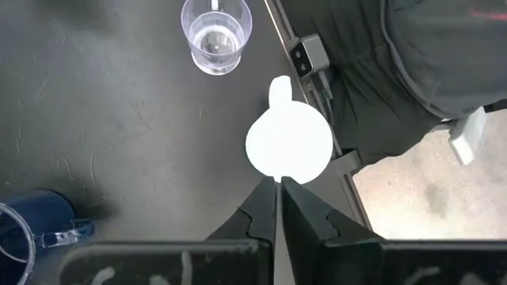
The Euclidean distance from the gripper fingertips to the navy mug is 27.1 centimetres.
The lateral move that lines the hand up with the handle near (67, 237) is 20.3 centimetres left.
Along the tool axis, the handle near (67, 237) sits beyond the tool tip by 11.5 centimetres.
